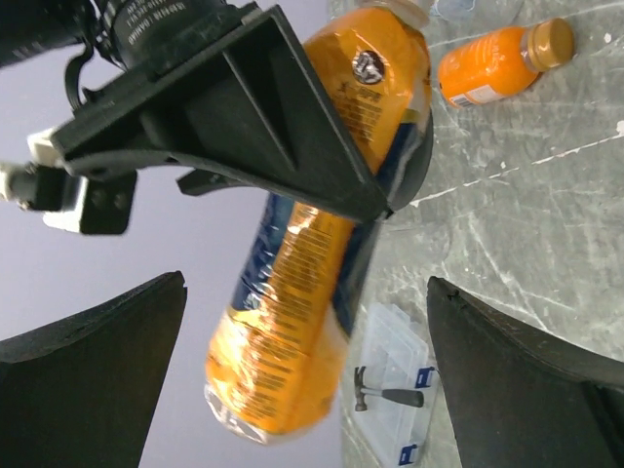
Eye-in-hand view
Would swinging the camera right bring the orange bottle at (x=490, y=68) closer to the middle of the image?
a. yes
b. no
a
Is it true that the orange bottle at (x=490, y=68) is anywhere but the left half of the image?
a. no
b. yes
b
